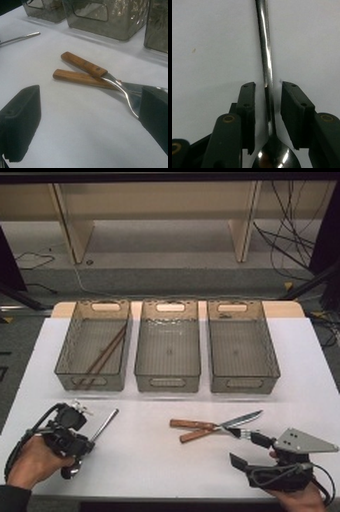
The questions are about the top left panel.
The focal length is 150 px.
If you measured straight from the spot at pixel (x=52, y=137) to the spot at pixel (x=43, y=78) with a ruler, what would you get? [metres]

Around 0.101 m

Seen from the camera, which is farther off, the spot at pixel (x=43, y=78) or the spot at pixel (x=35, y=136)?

The spot at pixel (x=43, y=78)

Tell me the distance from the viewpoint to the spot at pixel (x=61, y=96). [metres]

Around 0.204 m

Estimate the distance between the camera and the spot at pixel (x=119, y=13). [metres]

Around 0.234 m

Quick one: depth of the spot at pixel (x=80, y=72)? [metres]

Around 0.230 m

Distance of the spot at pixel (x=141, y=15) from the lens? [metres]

Around 0.264 m

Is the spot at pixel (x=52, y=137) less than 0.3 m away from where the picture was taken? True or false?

True

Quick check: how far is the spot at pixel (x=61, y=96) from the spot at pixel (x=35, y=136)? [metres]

Around 0.061 m

